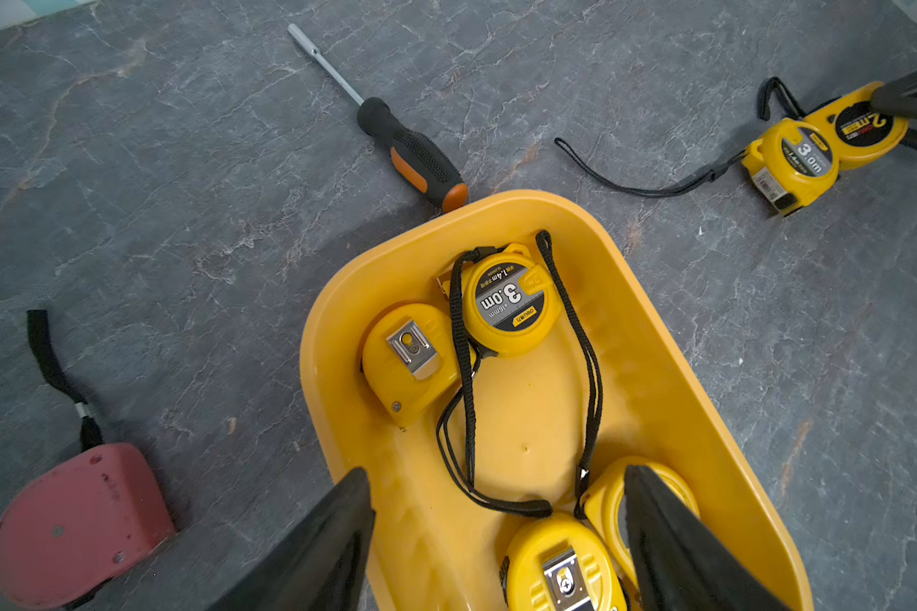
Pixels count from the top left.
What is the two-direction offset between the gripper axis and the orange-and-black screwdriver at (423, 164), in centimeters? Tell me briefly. You'd move 5 cm to the left and 6 cm up.
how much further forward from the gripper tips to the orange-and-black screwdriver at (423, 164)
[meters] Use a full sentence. Along the gripper's pointing direction, the orange-and-black screwdriver at (423, 164) lies ahead of the fingertips by 0.17 m.
